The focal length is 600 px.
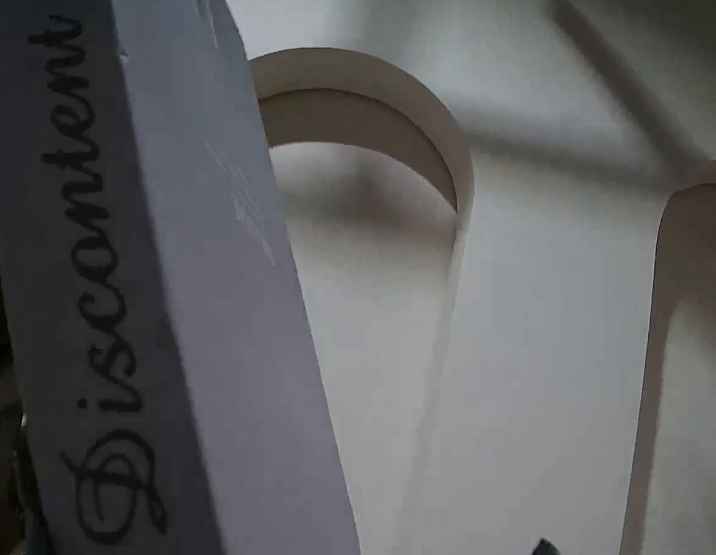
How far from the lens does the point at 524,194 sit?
1596mm

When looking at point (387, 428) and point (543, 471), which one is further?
point (387, 428)

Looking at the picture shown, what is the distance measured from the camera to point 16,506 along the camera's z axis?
119.0cm

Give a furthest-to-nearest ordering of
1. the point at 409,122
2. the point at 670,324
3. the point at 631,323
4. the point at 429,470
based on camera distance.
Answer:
1. the point at 409,122
2. the point at 670,324
3. the point at 631,323
4. the point at 429,470

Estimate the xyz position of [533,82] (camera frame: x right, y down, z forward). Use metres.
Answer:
(0.481, -0.542, 1.718)

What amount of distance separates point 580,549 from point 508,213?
33.19 inches

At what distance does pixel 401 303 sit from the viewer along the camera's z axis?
1.676 metres

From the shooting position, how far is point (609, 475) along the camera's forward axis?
4.447ft

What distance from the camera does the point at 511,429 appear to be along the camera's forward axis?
1.384 m

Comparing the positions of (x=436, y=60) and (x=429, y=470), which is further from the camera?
(x=436, y=60)

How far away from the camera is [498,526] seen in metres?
1.303

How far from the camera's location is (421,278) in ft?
5.592

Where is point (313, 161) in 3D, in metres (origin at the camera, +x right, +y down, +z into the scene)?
(-0.128, -0.345, 1.813)

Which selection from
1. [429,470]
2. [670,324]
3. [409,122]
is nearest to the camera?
[429,470]

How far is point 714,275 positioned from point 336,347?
1148 mm

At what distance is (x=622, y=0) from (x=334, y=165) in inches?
39.71

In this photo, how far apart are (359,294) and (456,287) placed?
0.985 ft

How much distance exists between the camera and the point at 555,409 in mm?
1404

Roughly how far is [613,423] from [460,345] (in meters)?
0.415

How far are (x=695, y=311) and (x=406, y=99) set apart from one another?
103.4 centimetres

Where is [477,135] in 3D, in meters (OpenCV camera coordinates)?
(0.316, -0.378, 1.648)

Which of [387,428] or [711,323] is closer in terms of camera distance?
[387,428]

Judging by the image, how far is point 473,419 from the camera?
54.62 inches
